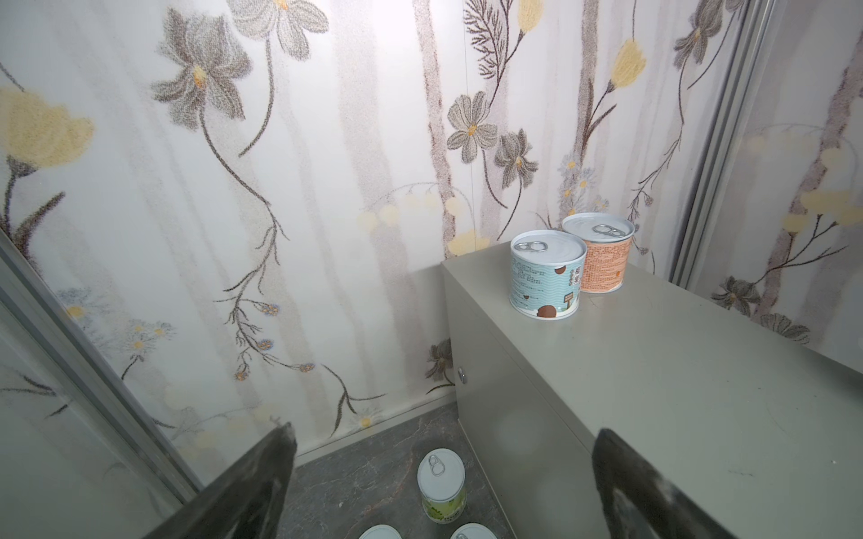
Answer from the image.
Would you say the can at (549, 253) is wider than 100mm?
no
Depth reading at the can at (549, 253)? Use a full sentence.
Measured from the camera, the can at (549, 253) is 302mm away.
